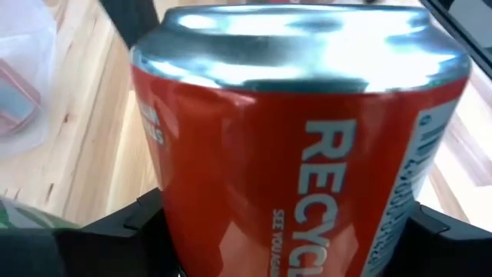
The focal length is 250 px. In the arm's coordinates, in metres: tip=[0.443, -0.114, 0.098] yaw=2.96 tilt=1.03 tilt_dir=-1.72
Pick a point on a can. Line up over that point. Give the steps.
Can: at (297, 95)
Spot straight below the gripper: (271, 184)
Gap right in the image ≈ 0.004 m
Gap up in the image ≈ -0.020 m, after correcting for the viewing angle (in raw pixels, the point is above the landing spot)
Image right, in the arm's axes = (cos(yaw), sin(yaw)) = (cos(2.96), sin(2.96)) = (-0.984, 0.181)
Image up, in the arm's axes = (-sin(yaw), cos(yaw)) = (-0.181, -0.984)
Move = gap right × image right + gap up × image up = 0.004 × (-0.984, 0.181) + (-0.020) × (-0.181, -0.984) = (0.000, 0.020) m
Goal = tip + move = (0.443, -0.114) + (0.000, 0.020) = (0.443, -0.094) m
Length of the move = √(0.000² + 0.020²) = 0.02000 m
Lined up before the move (within 0.02 m)? 0.02000 ≥ 0.02, so no
